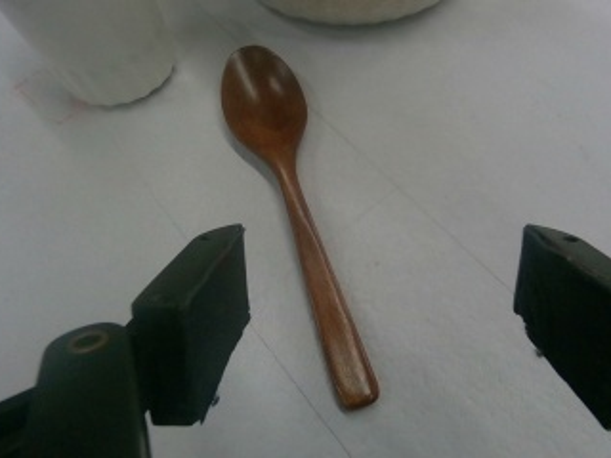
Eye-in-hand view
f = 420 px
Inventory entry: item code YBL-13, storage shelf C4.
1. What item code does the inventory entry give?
The item code is YBL-13.
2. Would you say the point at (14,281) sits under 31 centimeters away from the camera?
Yes
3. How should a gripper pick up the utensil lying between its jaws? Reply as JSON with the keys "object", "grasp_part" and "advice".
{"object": "wooden spoon", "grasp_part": "handle", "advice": "Close the jaws gently on the handle to avoid scratching the wood."}
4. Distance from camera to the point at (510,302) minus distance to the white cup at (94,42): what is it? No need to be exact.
Estimated -3 centimeters.
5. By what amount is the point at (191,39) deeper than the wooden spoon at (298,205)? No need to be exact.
That's about 7 centimeters.
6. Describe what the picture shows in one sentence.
A brown wooden spoon lies on a white surface between two dark gripper jaws, with parts of two pale objects visible at the top.
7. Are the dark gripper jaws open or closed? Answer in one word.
Open
